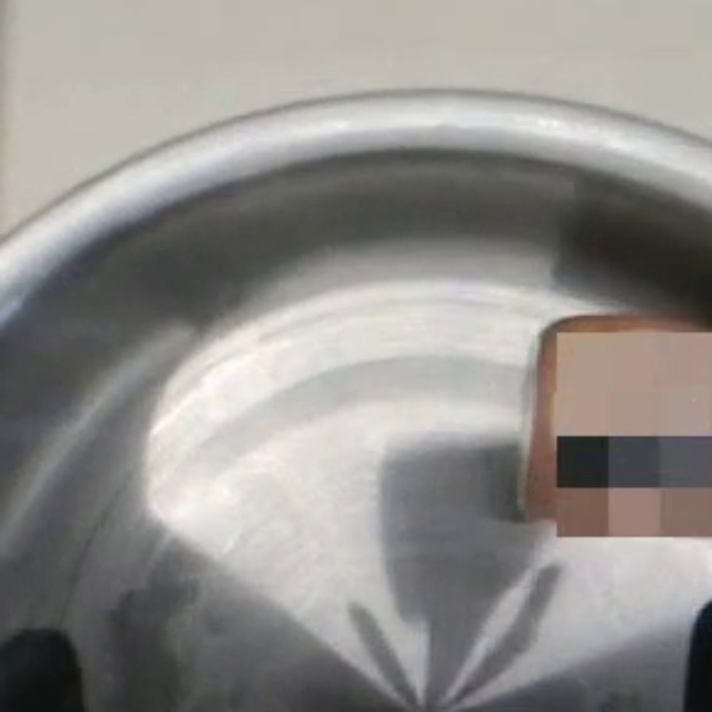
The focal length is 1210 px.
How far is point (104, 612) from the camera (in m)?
0.199
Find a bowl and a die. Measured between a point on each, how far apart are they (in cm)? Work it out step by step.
Bowl: pixel (289, 139), depth ≈ 15.8 cm
Die: pixel (644, 424), depth ≈ 16.2 cm
Offset in the image plane ≈ 6.0 cm
Depth offset = 16.2 - 15.8 = 0.4 cm
Straight-line distance = √(offset in the image plane² + depth offset²) = √(6.0² + 0.4²) = 6.0 cm
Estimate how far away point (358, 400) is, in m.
0.195
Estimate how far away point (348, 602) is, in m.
0.194
